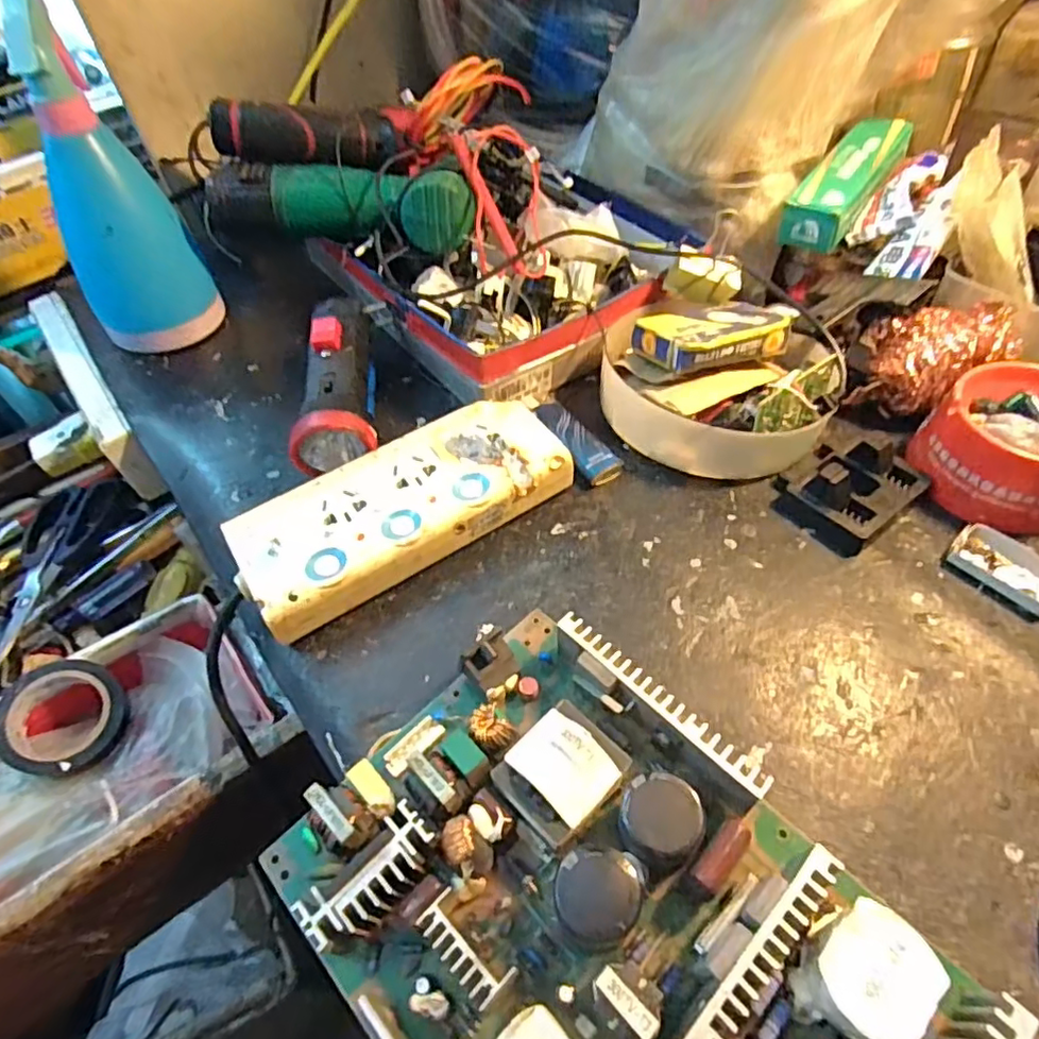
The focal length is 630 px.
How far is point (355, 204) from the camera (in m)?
0.40
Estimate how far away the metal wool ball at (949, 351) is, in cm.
37.2
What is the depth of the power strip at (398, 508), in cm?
33.9
